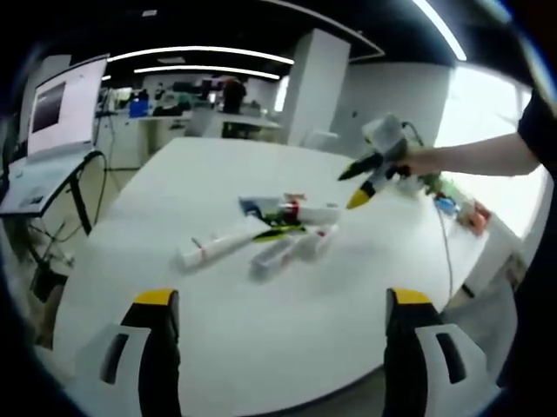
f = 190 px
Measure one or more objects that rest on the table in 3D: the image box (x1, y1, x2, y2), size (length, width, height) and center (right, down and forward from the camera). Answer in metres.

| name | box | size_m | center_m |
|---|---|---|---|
| white tube | [178, 215, 272, 269] | [0.177, 0.044, 0.030] | [-0.087, 0.056, 0.306] |

